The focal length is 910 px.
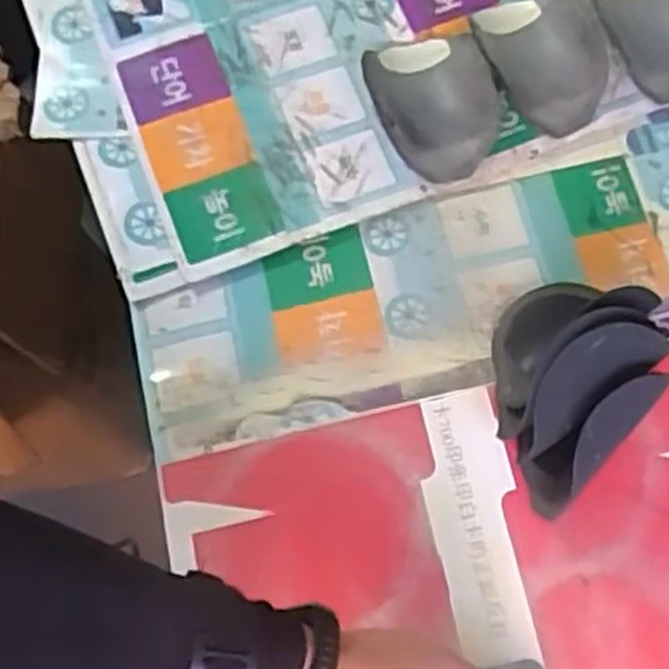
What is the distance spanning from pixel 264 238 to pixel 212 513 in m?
0.237

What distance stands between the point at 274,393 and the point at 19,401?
0.532 metres

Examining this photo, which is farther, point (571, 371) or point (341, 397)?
point (341, 397)

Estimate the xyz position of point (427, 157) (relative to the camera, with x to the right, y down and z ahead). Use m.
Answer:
(0.083, -0.155, 0.813)

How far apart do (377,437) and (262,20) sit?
42.2cm

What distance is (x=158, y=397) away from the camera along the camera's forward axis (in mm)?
759

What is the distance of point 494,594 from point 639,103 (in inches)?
18.04

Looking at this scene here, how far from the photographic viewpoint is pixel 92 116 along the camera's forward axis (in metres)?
0.868

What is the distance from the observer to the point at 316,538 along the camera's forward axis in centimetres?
69.7

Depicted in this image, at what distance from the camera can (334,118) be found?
839 millimetres

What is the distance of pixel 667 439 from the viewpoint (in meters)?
0.686

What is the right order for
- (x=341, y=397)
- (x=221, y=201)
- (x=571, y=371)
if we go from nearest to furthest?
(x=571, y=371), (x=341, y=397), (x=221, y=201)

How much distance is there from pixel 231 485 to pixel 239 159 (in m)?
0.296

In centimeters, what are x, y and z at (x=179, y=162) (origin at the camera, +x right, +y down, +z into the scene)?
(-13.3, -14.9, 83.4)

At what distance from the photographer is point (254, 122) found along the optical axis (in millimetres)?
845

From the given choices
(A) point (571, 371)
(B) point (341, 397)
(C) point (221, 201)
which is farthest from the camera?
(C) point (221, 201)

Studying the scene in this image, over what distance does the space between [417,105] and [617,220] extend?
0.671 feet

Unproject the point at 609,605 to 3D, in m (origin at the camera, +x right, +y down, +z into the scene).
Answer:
(0.204, 0.202, 0.651)

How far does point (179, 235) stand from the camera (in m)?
0.813

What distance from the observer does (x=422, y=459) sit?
712 mm

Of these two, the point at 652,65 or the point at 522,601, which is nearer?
the point at 522,601

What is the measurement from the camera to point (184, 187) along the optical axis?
2.695ft

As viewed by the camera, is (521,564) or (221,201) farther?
(221,201)
